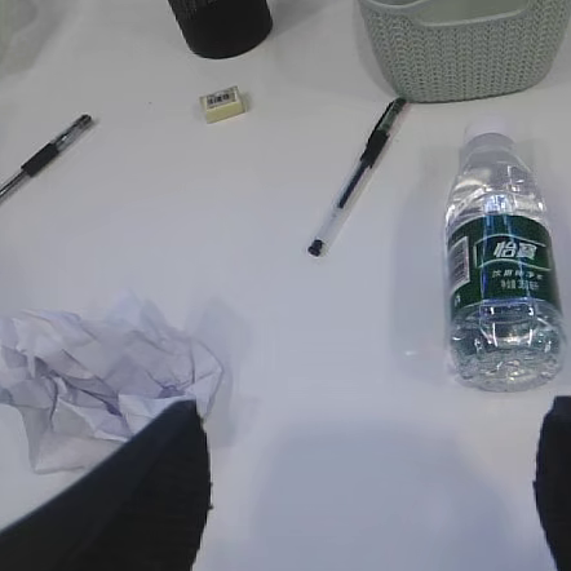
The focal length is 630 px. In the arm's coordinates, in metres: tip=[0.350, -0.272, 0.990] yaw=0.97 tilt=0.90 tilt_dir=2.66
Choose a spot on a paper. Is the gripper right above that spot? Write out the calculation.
Paper: pixel (82, 373)
Where the gripper would land: (424, 534)
Gap right in the image ≈ -0.168 m
Gap up in the image ≈ 0.075 m
Image right, in the arm's axes = (cos(yaw), sin(yaw)) = (cos(0.97), sin(0.97)) = (0.565, 0.825)
Image up, in the arm's axes = (-sin(yaw), cos(yaw)) = (-0.825, 0.565)
Move = gap right * image right + gap up * image up = -0.168 * (0.565, 0.825) + 0.075 * (-0.825, 0.565) = (-0.157, -0.096) m
New position = tip + move = (0.350, -0.272) + (-0.157, -0.096) = (0.193, -0.368) m
Length of the move = sqrt((-0.157)^2 + (-0.096)^2) = 0.184 m
Lined up (within 0.02 m)? 0.184 >= 0.02, so no
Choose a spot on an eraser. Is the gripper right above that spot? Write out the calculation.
Eraser: pixel (221, 103)
Where the gripper would land: (424, 534)
Gap right in the image ≈ -0.146 m
Gap up in the image ≈ 0.325 m
Image right, in the arm's axes = (cos(yaw), sin(yaw)) = (cos(0.97), sin(0.97)) = (0.565, 0.825)
Image up, in the arm's axes = (-sin(yaw), cos(yaw)) = (-0.825, 0.565)
Move = gap right * image right + gap up * image up = -0.146 * (0.565, 0.825) + 0.325 * (-0.825, 0.565) = (-0.351, 0.063) m
New position = tip + move = (0.350, -0.272) + (-0.351, 0.063) = (-0.001, -0.209) m
Length of the move = sqrt((-0.351)^2 + 0.063^2) = 0.357 m
Lined up (within 0.02 m)? 0.357 >= 0.02, so no
